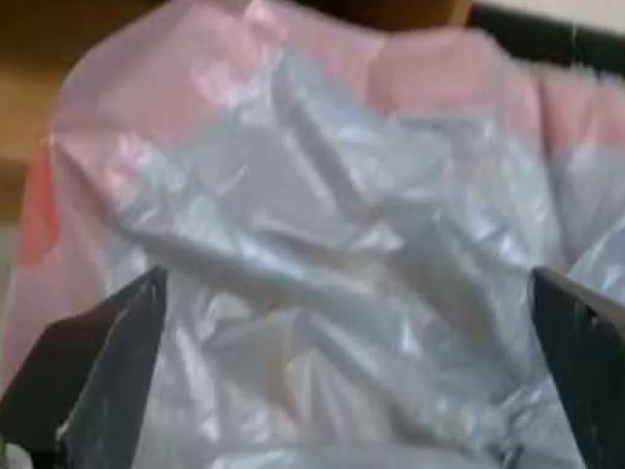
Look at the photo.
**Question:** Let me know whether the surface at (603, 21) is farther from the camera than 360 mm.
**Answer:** yep

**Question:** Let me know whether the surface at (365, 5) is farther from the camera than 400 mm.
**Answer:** yep

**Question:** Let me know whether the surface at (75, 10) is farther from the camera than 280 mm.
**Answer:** yep

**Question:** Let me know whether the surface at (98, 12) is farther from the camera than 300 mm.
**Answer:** yep

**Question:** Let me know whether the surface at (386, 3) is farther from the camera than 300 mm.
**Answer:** yep

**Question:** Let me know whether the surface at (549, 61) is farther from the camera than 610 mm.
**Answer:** yep

